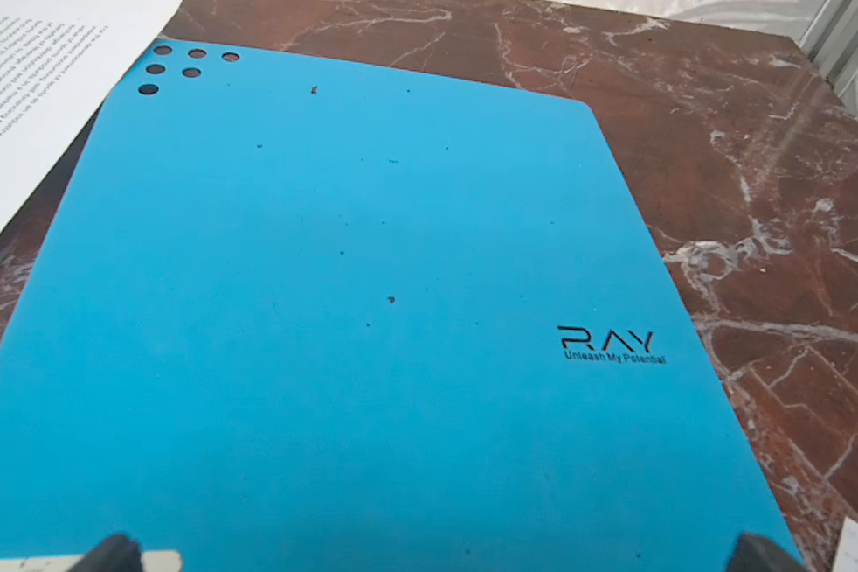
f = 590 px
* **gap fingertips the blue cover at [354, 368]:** 9.4 centimeters
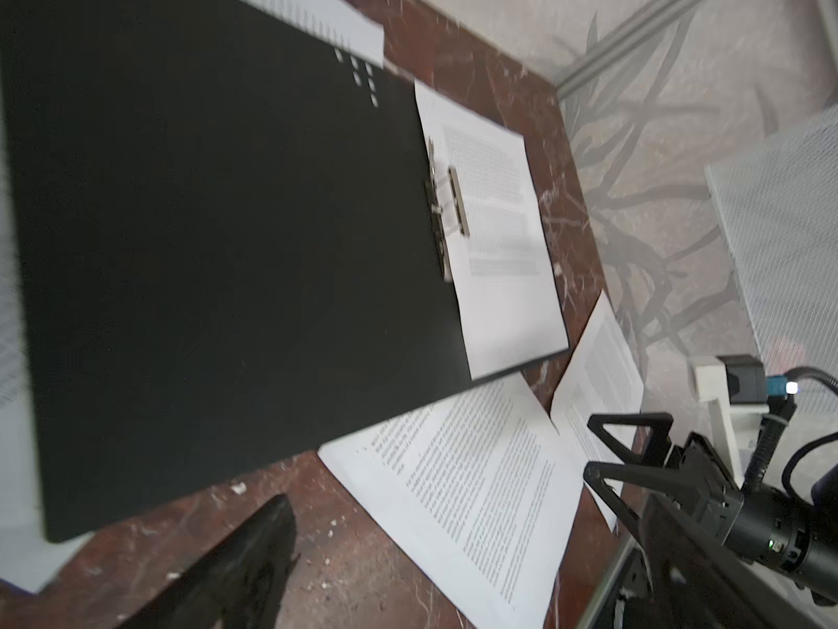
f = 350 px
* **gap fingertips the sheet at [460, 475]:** 24.1 centimeters
